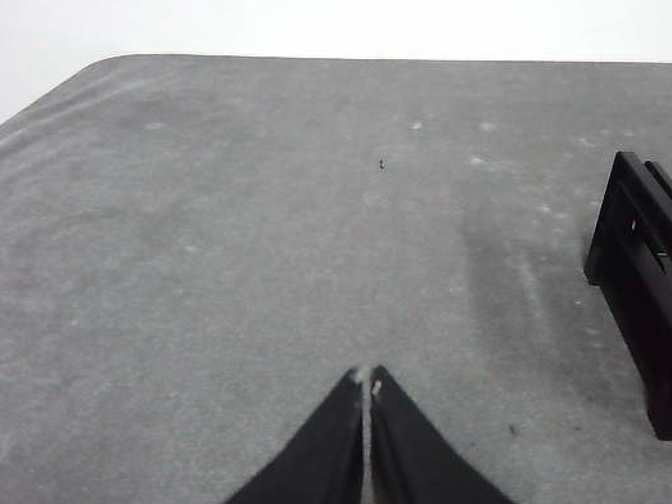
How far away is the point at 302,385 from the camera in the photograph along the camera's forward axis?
278 millimetres

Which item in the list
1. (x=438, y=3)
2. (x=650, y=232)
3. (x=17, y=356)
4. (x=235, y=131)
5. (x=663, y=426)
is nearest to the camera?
(x=663, y=426)

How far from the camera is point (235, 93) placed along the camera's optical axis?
61.4 cm

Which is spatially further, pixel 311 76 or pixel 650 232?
pixel 311 76

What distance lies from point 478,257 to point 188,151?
0.879ft

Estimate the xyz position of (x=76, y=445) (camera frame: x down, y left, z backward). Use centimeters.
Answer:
(8.2, 11.0, -25.6)

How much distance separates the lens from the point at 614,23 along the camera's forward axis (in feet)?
2.084

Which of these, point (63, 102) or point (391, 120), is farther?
point (63, 102)

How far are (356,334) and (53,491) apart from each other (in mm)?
148

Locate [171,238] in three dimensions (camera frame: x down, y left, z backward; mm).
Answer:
(-9, 107, -387)

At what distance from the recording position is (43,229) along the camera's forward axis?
0.402 meters

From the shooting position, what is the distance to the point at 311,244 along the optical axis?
375 mm

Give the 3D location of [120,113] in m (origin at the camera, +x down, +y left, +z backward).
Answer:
(-0.133, 0.206, -0.572)

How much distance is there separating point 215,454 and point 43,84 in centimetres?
65.5

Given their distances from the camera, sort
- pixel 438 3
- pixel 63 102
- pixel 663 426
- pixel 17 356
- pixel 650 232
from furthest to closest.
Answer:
pixel 438 3 > pixel 63 102 > pixel 17 356 > pixel 650 232 > pixel 663 426

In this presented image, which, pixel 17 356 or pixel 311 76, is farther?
pixel 311 76

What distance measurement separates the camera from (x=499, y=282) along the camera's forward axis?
336 mm

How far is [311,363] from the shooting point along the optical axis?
289 mm

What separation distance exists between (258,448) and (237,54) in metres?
0.559

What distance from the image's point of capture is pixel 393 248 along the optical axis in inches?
14.52

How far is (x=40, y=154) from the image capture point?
497mm

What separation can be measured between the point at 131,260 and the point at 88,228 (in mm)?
55

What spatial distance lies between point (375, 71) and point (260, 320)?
0.431 meters
